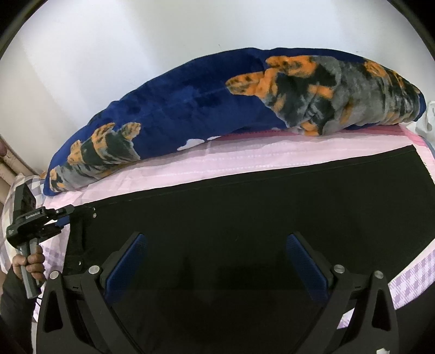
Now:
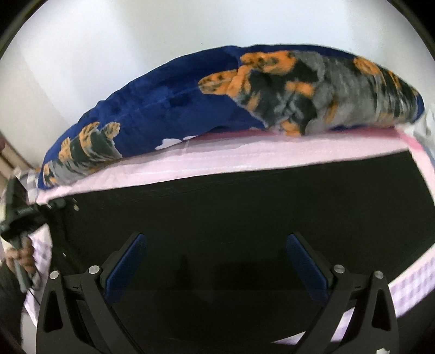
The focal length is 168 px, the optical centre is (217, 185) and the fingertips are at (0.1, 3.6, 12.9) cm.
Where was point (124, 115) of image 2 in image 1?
[144, 115]
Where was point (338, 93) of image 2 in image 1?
[353, 96]
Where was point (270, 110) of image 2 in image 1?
[293, 111]
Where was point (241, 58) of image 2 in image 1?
[267, 61]
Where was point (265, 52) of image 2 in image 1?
[288, 56]
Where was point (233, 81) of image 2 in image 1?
[261, 82]
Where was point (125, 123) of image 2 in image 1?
[146, 123]
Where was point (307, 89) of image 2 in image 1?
[327, 92]
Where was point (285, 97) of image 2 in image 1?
[308, 99]
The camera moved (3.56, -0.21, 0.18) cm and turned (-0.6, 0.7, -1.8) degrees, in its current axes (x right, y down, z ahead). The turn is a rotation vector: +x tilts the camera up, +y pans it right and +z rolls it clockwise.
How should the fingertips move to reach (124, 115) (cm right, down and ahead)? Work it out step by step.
Same point in image 1: (144, 115)
Lens distortion: too large to triangulate
Estimated depth ≈ 20.7 cm
Right of the camera ≈ -14.0 cm
Down from the camera ≈ -10.4 cm
Offset = (right, down, depth) - fingertips = (-14.0, -10.4, 20.7) - (0.1, 3.6, 12.9) = (-14.1, -14.0, 7.8) cm
Between the fingers? no
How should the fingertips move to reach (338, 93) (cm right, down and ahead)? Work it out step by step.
Same point in image 1: (353, 96)
Lens distortion: too large to triangulate
Estimated depth ≈ 15.2 cm
Right of the camera ≈ 15.9 cm
Down from the camera ≈ -12.0 cm
Offset = (right, down, depth) - fingertips = (15.9, -12.0, 15.2) - (0.1, 3.6, 12.9) = (15.8, -15.6, 2.3) cm
Between the fingers? no
